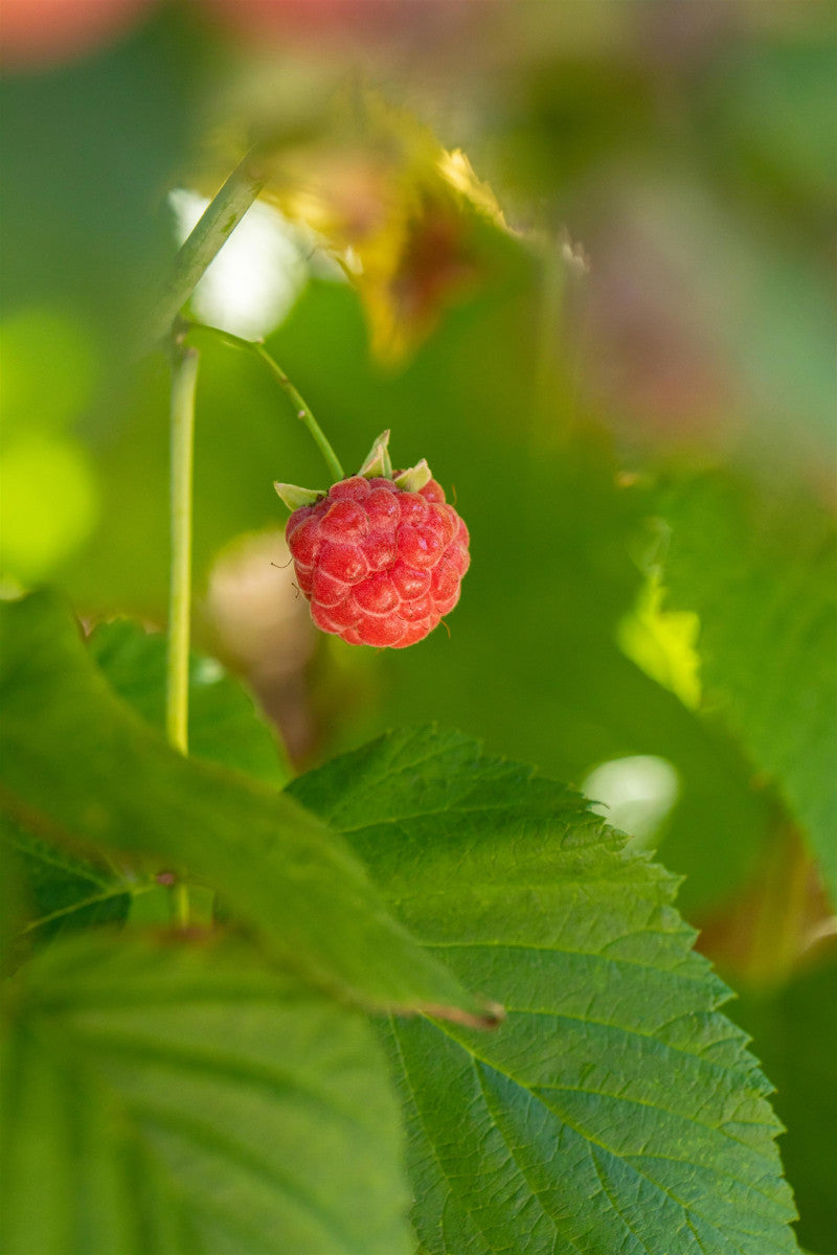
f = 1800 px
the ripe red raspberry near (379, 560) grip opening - 18 mm
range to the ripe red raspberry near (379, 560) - 185 mm
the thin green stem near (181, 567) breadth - 2 mm
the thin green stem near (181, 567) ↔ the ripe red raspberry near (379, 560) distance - 20 mm
